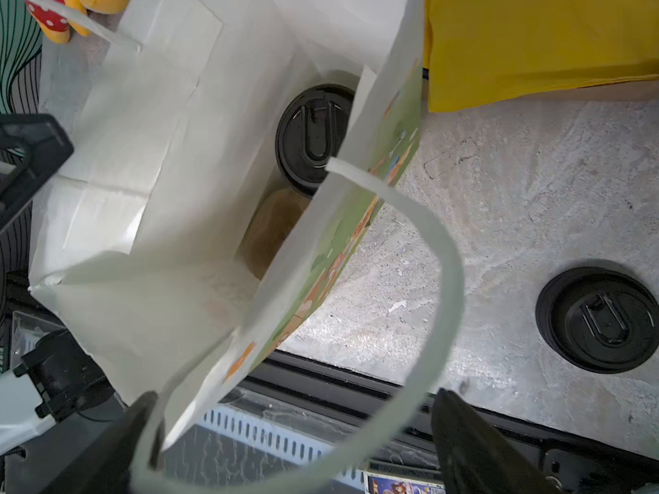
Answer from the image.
If an object sitting exactly at the photo's centre swapped places with the black lid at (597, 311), which way would that object move, left or right?
right
Scanning the gripper right-to-left across the camera view, does it line up with the black lid after or before crossing where it is now?
before
